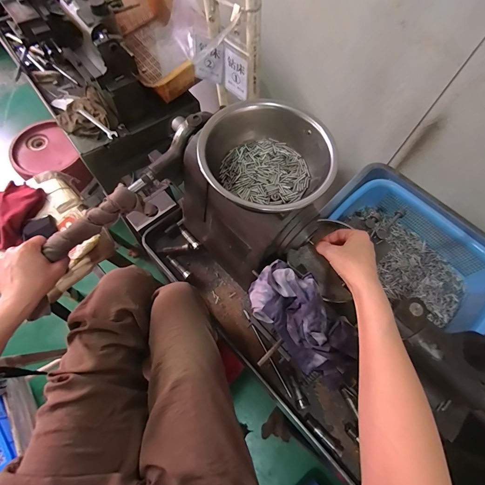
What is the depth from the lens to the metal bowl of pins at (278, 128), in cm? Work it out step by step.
Edge pixels: (197, 156), (337, 157)
Physical size across the view ≈ 19.8 cm
Size in pixels = √((337 - 197)² + (157 - 156)²) = 140 px
Focal length ≈ 280 px
Depth = focal length × physical size / size in pixels = 280 × 19.8 / 140 = 39.6 cm
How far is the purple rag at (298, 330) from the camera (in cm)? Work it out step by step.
Edge pixels: (263, 270), (355, 378)
Physical size across the view ≈ 19.8 cm
Size in pixels = √((355 - 263)² + (378 - 270)²) = 142 px
Depth = focal length × physical size / size in pixels = 280 × 19.8 / 142 = 39.0 cm
